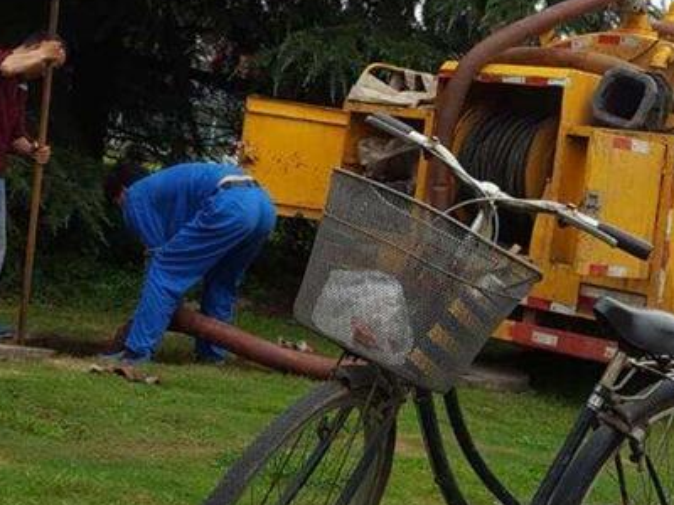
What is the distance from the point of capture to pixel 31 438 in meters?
6.30

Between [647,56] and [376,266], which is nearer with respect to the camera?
[376,266]

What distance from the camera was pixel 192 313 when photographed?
886cm

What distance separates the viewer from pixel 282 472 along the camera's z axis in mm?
3459

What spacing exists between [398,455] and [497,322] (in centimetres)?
306

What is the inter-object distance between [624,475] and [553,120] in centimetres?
592

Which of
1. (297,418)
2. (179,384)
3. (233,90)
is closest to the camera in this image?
(297,418)

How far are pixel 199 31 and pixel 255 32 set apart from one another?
0.61 meters

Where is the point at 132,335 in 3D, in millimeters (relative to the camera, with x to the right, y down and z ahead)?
(-1157, 470, 8315)

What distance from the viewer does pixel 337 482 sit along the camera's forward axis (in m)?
3.65

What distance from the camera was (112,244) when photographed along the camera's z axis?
1311cm

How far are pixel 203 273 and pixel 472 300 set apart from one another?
494 centimetres

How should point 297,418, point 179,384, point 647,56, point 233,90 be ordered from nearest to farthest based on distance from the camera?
1. point 297,418
2. point 179,384
3. point 647,56
4. point 233,90

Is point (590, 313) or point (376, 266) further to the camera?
point (590, 313)

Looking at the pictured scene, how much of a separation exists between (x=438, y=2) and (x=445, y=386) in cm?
953

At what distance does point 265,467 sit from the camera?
3361 millimetres

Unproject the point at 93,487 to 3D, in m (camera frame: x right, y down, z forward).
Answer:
(-0.90, 0.86, 5.44)

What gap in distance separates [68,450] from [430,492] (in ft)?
5.00

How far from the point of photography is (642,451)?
4.18 metres

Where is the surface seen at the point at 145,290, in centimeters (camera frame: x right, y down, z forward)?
(-109, 21, 836)

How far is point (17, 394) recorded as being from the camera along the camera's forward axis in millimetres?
6991

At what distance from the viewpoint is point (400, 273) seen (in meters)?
3.47
